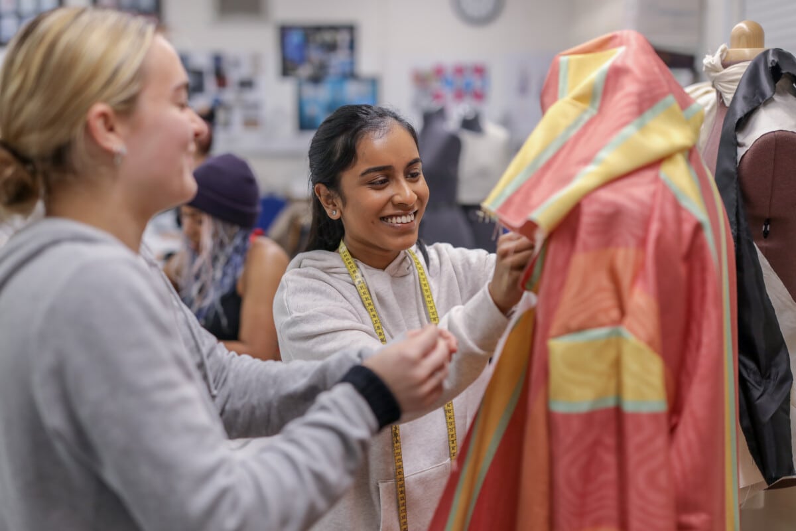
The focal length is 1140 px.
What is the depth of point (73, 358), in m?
1.390
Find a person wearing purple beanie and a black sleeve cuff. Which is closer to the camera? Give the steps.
Person wearing purple beanie: at (229, 259), depth ≈ 284.1 cm
Black sleeve cuff: at (374, 394), depth ≈ 151.8 cm
Compare the depths: 151.8 < 284.1
Closer: black sleeve cuff
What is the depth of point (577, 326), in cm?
154.4
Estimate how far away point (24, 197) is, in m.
1.511
